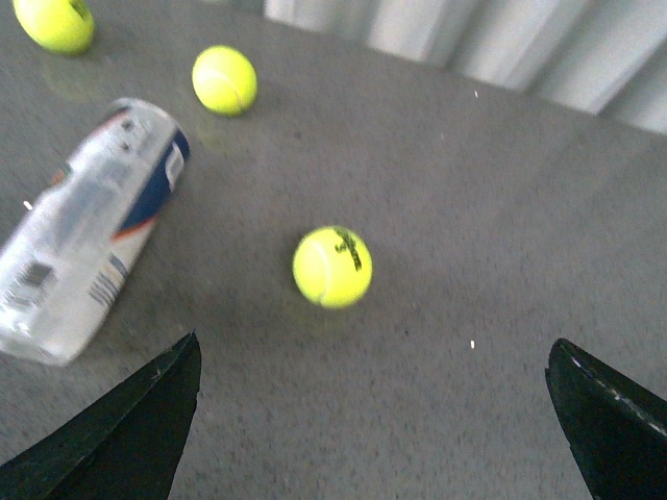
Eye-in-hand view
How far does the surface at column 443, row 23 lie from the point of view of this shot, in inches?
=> 23.1 inches
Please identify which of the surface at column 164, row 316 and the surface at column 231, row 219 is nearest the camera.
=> the surface at column 164, row 316
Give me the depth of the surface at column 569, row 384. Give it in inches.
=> 3.6 inches
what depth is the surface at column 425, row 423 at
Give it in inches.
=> 13.6 inches
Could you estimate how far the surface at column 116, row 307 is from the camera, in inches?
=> 13.4 inches
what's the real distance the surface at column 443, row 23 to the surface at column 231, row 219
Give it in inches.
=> 16.8 inches
